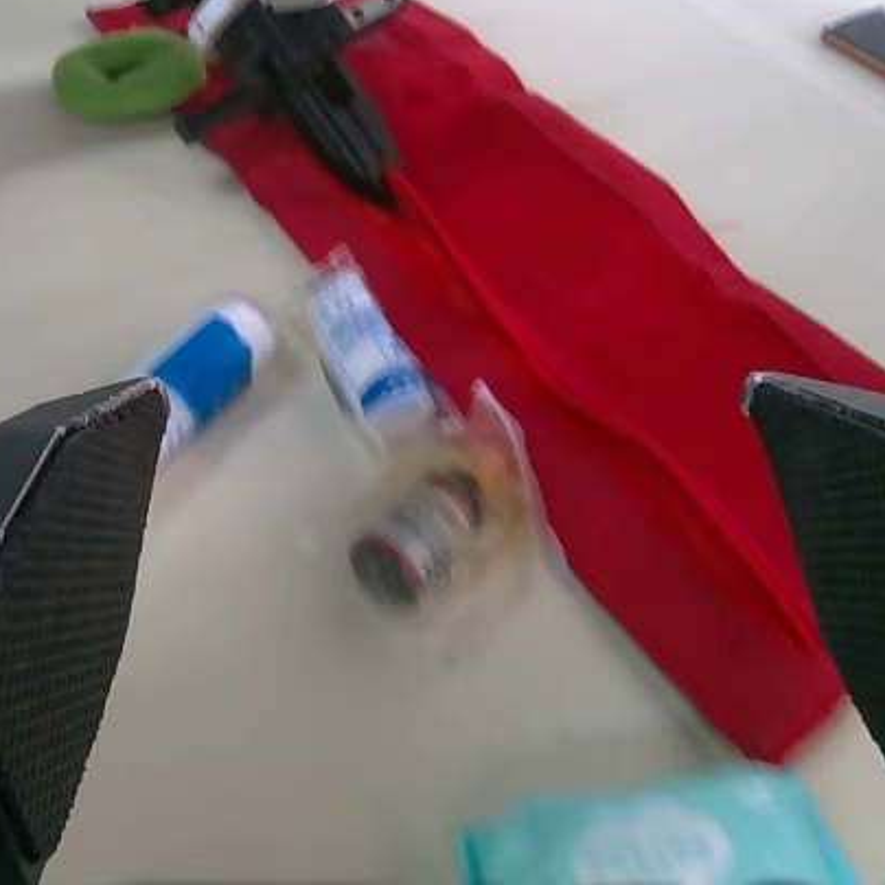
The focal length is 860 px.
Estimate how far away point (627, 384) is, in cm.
32.3
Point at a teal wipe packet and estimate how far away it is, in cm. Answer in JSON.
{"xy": [660, 853], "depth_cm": 20.5}
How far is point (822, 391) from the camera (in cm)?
9.2
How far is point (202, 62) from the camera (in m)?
0.434
